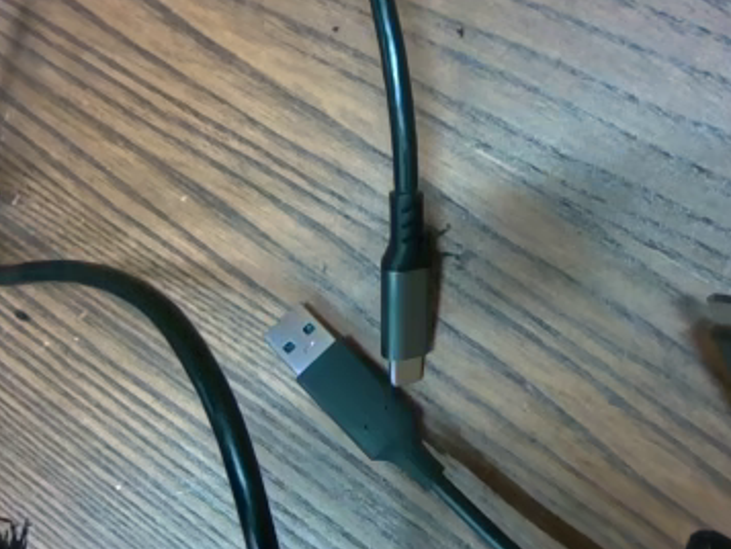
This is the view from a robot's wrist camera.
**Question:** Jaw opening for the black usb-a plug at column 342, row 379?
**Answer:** Approximately 1.5 centimetres

